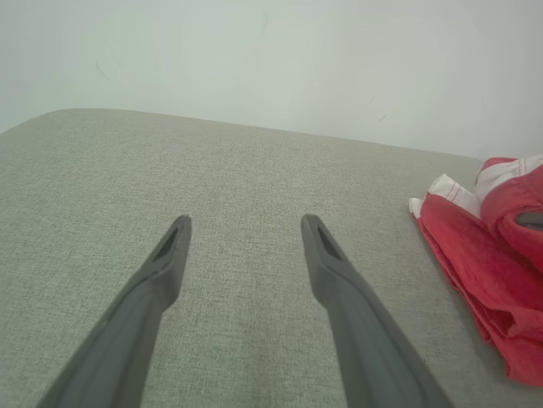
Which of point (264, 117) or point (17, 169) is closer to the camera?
point (17, 169)

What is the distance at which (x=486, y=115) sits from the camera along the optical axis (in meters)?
0.614

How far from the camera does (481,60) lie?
0.555 m

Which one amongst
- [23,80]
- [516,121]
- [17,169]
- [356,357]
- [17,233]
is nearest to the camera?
[356,357]

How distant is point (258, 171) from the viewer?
0.302m

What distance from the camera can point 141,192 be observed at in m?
0.241

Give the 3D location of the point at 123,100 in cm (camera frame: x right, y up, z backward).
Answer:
(-31.9, 22.4, -56.8)

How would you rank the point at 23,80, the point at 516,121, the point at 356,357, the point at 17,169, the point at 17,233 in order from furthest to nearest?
the point at 516,121, the point at 23,80, the point at 17,169, the point at 17,233, the point at 356,357

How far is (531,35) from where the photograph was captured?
20.93 inches

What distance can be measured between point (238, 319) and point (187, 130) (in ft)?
0.957

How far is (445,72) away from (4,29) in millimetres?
872

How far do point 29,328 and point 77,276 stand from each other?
0.128 feet

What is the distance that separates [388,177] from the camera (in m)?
0.339

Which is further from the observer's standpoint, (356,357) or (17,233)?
(17,233)

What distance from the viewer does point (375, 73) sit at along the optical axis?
563 millimetres

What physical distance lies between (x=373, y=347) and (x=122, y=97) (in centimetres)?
66.0

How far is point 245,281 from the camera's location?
7.38 inches

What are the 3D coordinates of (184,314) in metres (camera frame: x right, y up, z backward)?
(-0.054, -0.068, -0.163)

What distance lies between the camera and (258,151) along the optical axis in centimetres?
34.8

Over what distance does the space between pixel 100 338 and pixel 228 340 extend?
11.2 centimetres

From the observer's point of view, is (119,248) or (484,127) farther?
(484,127)

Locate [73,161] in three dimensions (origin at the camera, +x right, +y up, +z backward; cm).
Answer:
(-21.0, 4.6, -27.2)

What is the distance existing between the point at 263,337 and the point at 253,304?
0.072 ft
